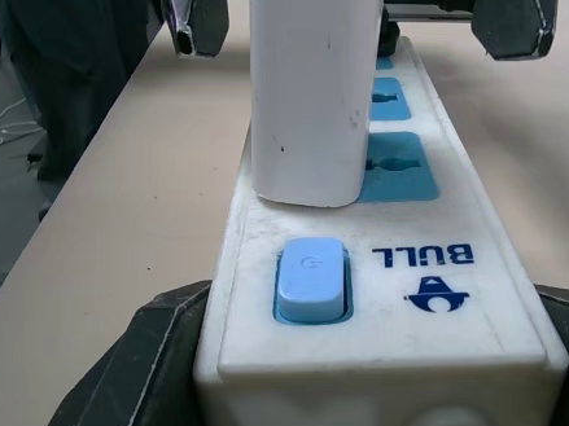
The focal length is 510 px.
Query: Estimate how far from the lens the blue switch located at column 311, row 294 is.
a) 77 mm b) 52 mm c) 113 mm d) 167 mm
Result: a
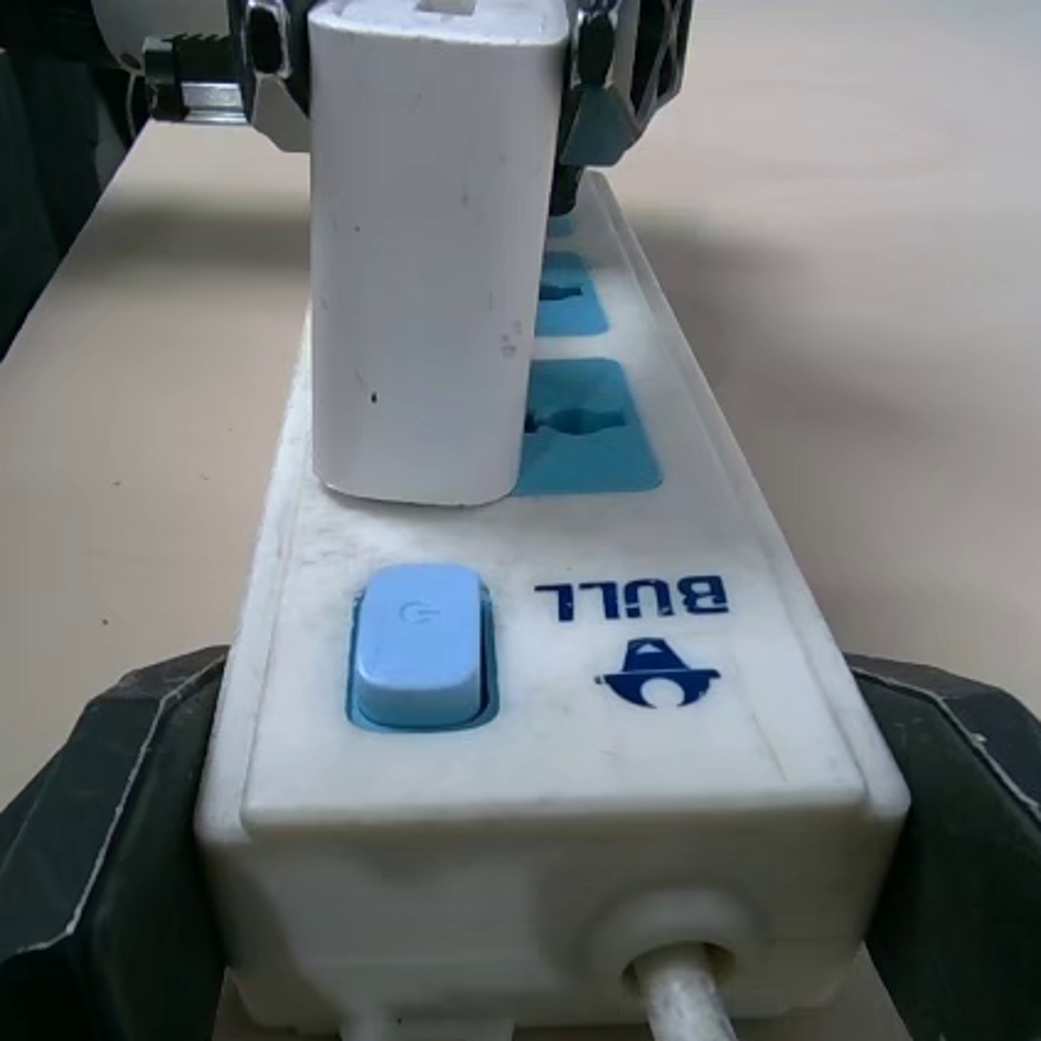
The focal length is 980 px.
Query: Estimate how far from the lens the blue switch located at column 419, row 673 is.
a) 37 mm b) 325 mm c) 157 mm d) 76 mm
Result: d
